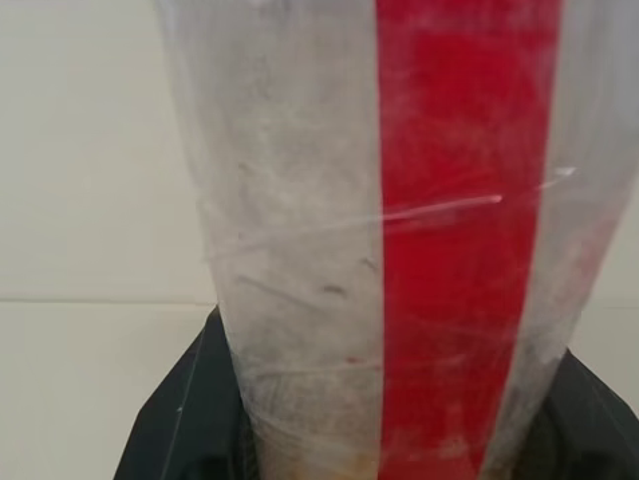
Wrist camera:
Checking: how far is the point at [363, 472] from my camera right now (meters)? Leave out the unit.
0.061
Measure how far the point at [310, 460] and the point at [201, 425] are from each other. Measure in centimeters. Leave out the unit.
1.4
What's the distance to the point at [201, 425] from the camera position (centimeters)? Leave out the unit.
5.9
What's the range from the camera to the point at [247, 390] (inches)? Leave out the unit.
2.6
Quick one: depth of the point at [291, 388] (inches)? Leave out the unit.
2.4
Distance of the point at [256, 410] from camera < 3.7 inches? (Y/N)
Y
